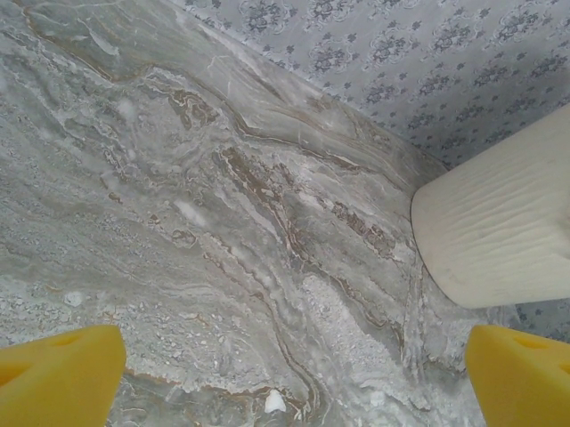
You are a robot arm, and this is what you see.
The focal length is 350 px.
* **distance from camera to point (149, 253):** 0.28 m
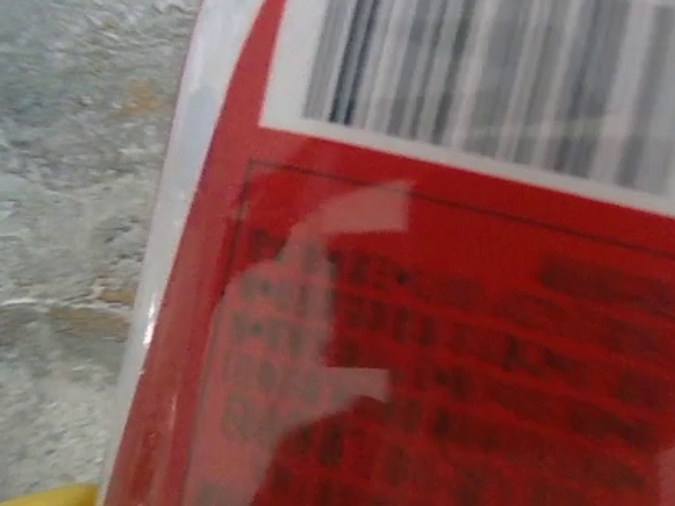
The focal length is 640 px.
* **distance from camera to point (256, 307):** 0.06 m
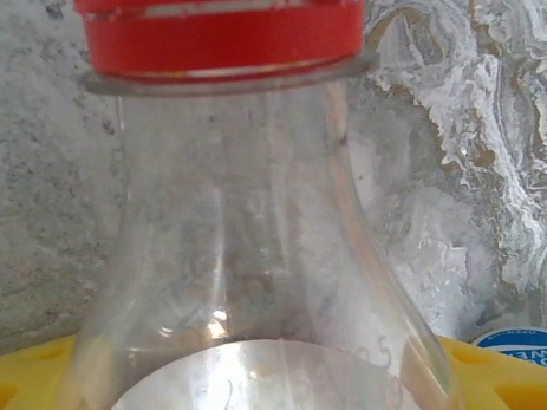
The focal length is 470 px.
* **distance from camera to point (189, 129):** 0.07 m
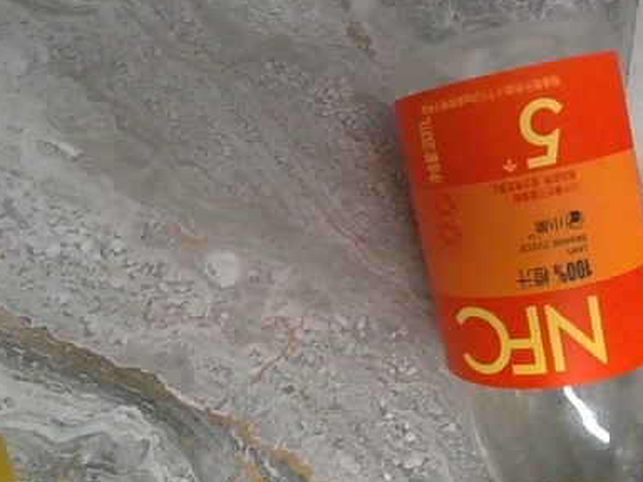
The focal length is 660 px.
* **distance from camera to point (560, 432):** 0.17 m
